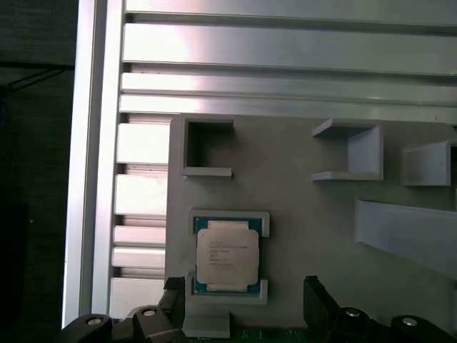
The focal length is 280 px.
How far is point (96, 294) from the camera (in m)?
0.218
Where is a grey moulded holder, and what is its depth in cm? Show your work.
Location: (362, 135)
Edges: (347, 120), (347, 180)
Span in the image = 180 - 120 = 60 px
Physical span ~ 3.7 cm
Distance = focal length * physical span / span in the image = 280 * 3.7 / 60 = 17.3 cm
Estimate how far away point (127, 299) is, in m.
0.217
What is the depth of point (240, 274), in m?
0.196
